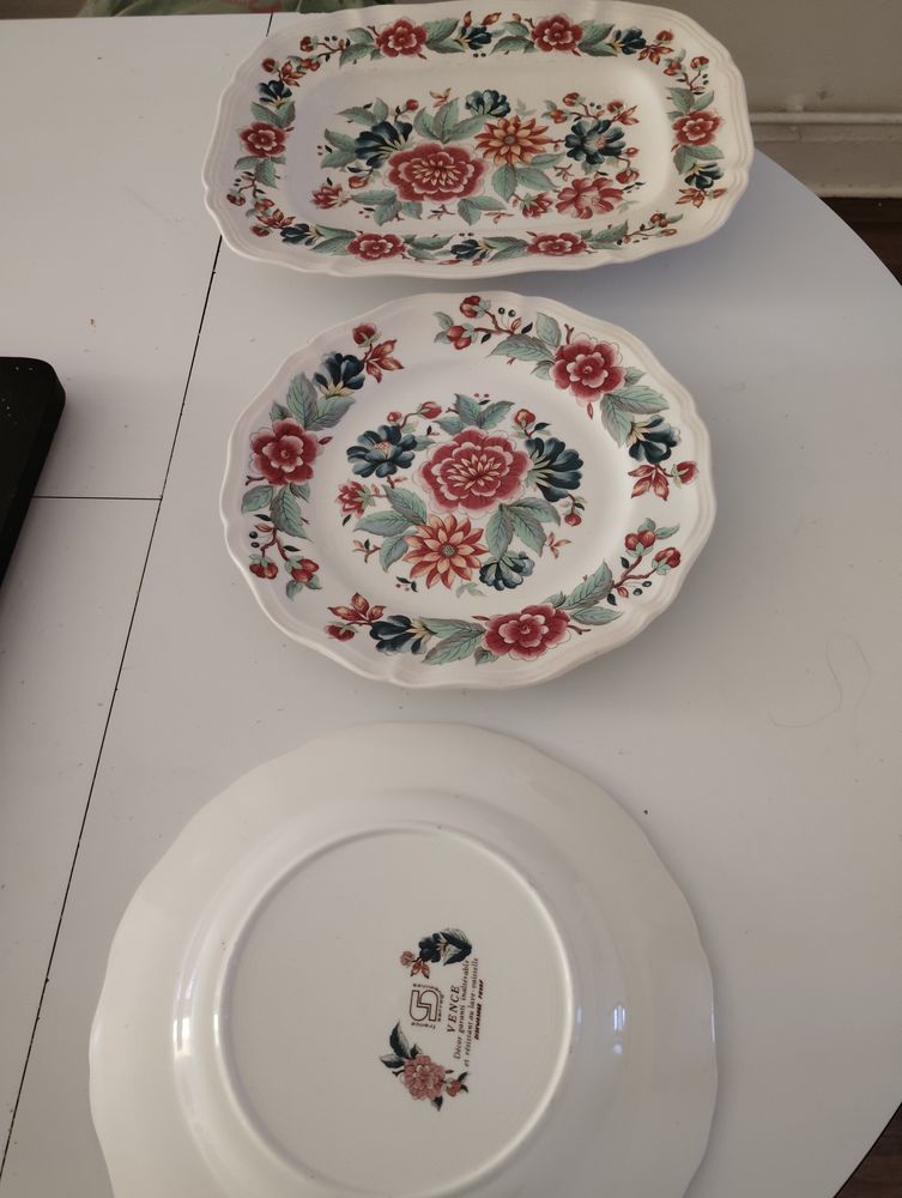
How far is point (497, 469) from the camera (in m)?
0.498
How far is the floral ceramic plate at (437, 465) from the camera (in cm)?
51.0
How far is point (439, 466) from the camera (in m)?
0.498
